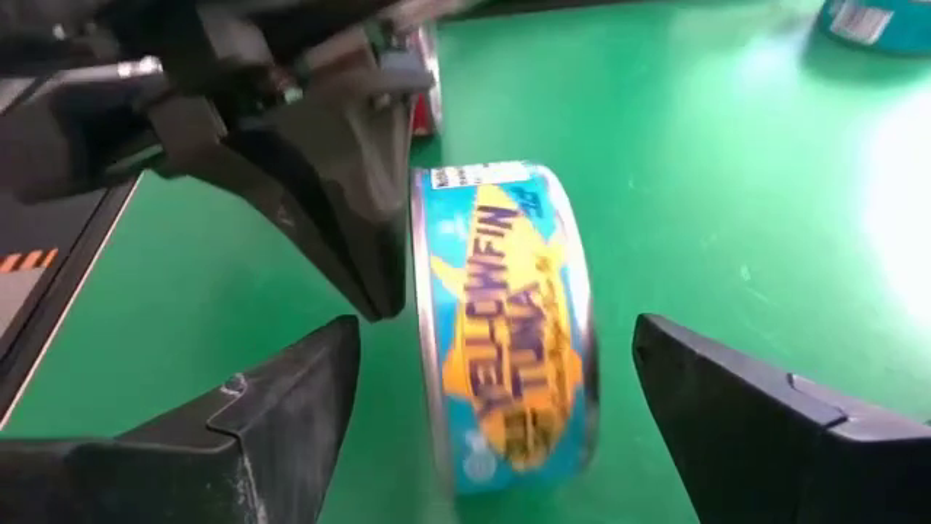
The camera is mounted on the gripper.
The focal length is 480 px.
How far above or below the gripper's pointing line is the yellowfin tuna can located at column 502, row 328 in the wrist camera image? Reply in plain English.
About 8 mm up.
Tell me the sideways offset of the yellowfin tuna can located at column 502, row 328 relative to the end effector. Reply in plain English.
Estimate: 2 mm to the left.
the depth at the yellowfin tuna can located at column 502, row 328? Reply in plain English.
About 98 mm.
